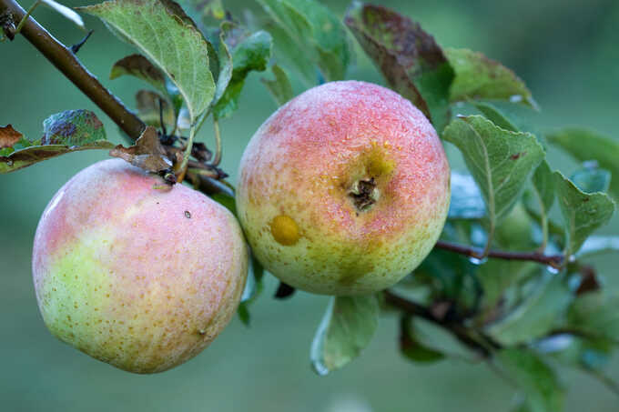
**Question:** Is the brown withered leaf at pixel [145, 153]'s width under 1 in? Reply YES or NO.
**Answer:** YES.

**Question:** Would you say the apple at pixel [136, 268] is wider than 1 in? Reply YES or NO.
**Answer:** YES.

**Question:** Find the true width of the blushing apple at pixel [344, 190]. In inches, please.
**Answer:** 2.9

**Question:** Please estimate the real-world length of the apple cluster, taking its longest visible dimension. In inches, please.
**Answer:** 5.8

**Question:** Estimate the green leaf at pixel [495, 161]'s real width, not how big it looks in the image. In inches, please.
**Answer:** 1.4

